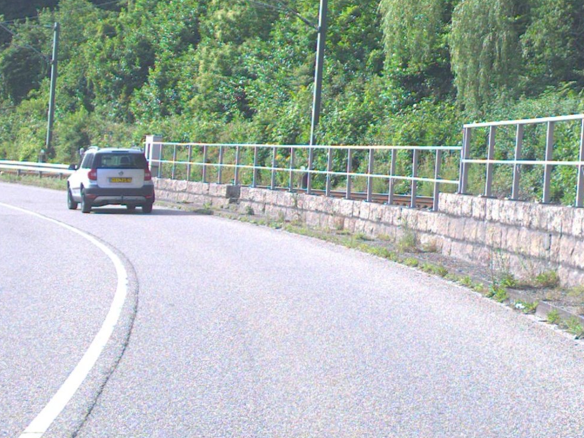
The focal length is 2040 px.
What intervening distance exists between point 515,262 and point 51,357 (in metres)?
8.26

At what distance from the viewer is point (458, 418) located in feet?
39.7

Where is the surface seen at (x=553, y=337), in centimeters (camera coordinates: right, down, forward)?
(228, 102, 1768)

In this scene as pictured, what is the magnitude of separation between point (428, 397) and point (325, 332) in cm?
495

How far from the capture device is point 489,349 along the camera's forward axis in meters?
16.4

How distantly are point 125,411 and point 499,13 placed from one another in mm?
50756

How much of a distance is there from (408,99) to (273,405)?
5810 centimetres

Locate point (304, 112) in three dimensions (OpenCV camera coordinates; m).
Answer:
(0.47, -3.99, 77.04)

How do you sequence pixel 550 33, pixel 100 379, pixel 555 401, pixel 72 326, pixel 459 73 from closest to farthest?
pixel 555 401 → pixel 100 379 → pixel 72 326 → pixel 550 33 → pixel 459 73

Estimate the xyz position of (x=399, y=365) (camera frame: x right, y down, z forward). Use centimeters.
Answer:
(79, 108, 1510)

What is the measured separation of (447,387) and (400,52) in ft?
210

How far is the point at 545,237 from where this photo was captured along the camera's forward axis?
24833mm

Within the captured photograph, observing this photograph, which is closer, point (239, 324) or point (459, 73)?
point (239, 324)

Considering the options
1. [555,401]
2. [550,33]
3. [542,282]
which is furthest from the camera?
[550,33]

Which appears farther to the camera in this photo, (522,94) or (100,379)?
(522,94)

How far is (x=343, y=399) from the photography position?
13.0 metres

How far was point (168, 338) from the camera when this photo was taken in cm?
1743

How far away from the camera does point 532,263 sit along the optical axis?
25308mm

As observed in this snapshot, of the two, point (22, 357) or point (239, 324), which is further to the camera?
point (239, 324)

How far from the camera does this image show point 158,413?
40.4 ft

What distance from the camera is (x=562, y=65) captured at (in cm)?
6247

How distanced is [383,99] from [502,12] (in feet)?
22.8

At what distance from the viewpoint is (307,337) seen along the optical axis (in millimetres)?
17586
